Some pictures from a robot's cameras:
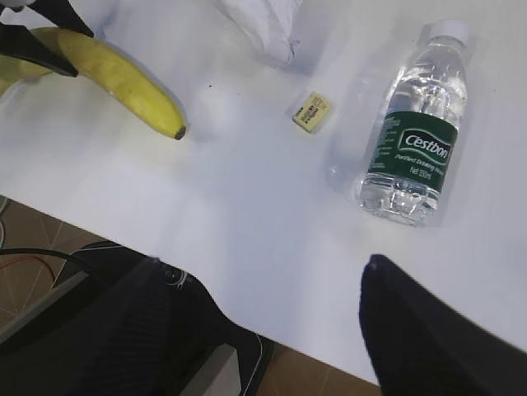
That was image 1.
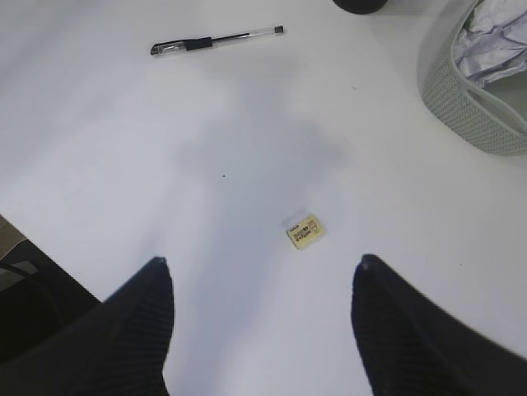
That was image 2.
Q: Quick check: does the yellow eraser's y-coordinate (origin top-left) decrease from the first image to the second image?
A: No.
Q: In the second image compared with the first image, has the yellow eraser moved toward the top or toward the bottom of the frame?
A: Toward the bottom.
